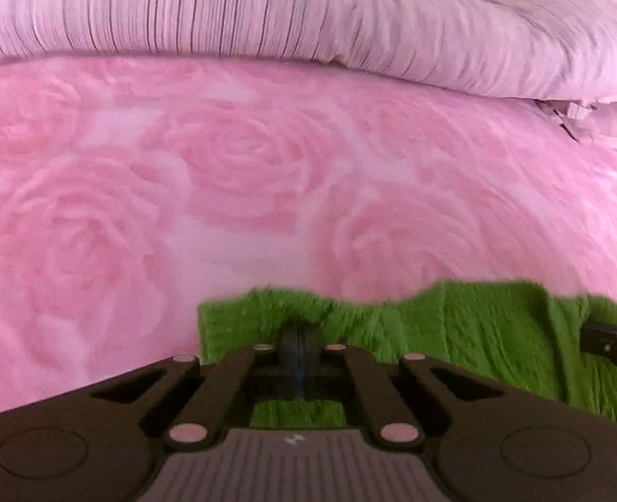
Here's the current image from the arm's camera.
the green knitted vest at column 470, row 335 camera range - 17.8 centimetres.
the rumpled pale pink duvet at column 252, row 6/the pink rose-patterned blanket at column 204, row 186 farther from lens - The rumpled pale pink duvet.
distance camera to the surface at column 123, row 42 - 23.1 centimetres.
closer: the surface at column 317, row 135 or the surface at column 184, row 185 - The surface at column 184, row 185.
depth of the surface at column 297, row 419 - 13.5 centimetres.
